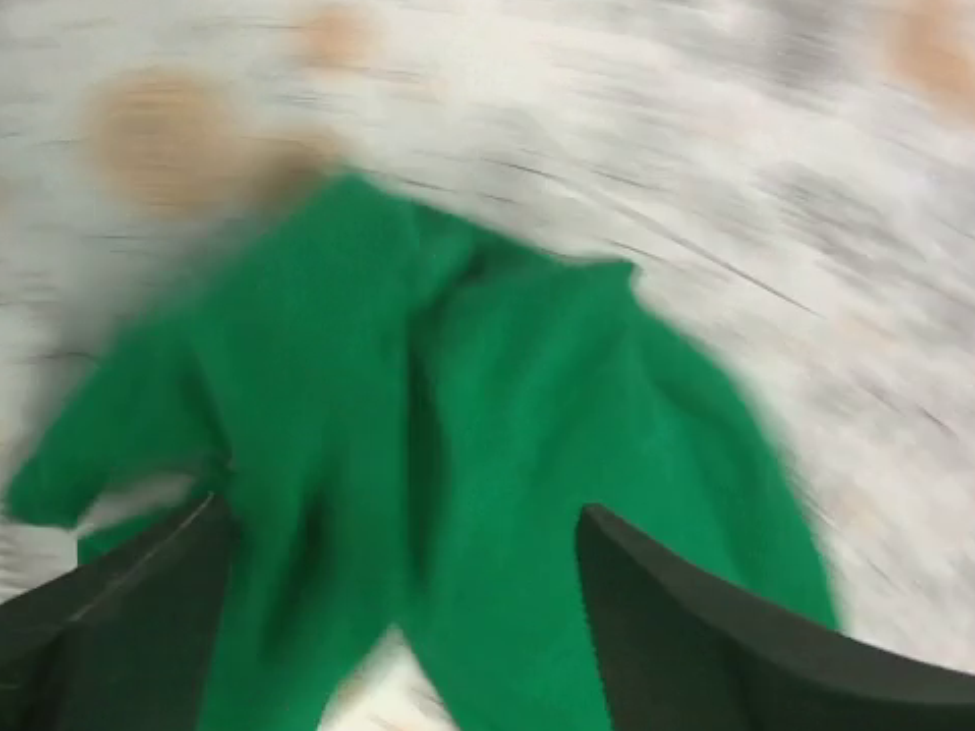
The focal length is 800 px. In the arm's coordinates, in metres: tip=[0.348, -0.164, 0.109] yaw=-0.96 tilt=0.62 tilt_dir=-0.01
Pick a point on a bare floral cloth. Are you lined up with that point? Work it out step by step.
Bare floral cloth: at (811, 121)
Going straight down, the gripper lands at: (293, 396)
Offset right in the image ≈ 0.201 m
Offset up in the image ≈ 0.068 m
Image right, in the arm's axes = (cos(yaw), sin(yaw)) = (cos(-0.96), sin(-0.96)) = (0.574, -0.819)
Image up, in the arm's axes = (-sin(yaw), cos(yaw)) = (0.819, 0.574)
Move = offset right × image right + offset up × image up = 0.201 × (0.574, -0.819) + 0.068 × (0.819, 0.574) = (0.171, -0.126) m
Goal = tip + move = (0.348, -0.164) + (0.171, -0.126) = (0.519, -0.290) m
Distance to move = √(0.171² + (-0.126)²) = 0.212 m
Lined up (within 0.02 m)? 0.212 ≥ 0.02, so no
